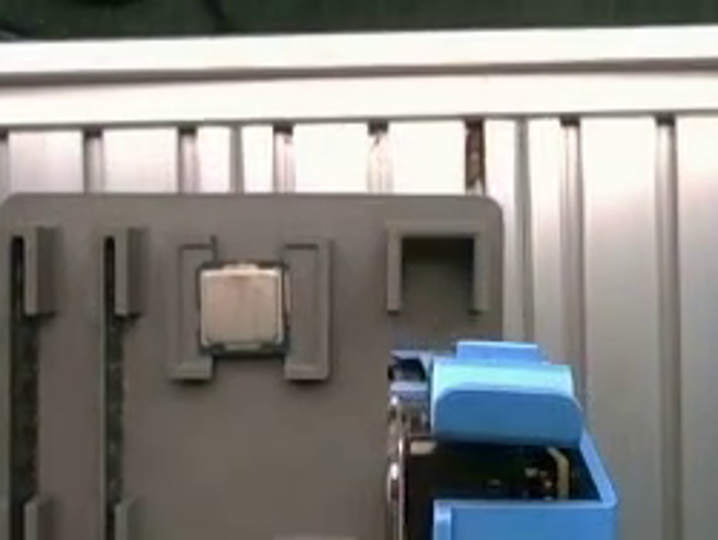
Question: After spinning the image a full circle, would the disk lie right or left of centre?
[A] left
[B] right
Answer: [B]

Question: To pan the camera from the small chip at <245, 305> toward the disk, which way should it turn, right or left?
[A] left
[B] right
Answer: [B]

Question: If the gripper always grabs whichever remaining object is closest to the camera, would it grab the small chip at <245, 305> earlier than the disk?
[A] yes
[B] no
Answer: [B]

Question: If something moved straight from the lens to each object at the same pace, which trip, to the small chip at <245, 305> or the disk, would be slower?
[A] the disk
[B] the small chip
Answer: [B]

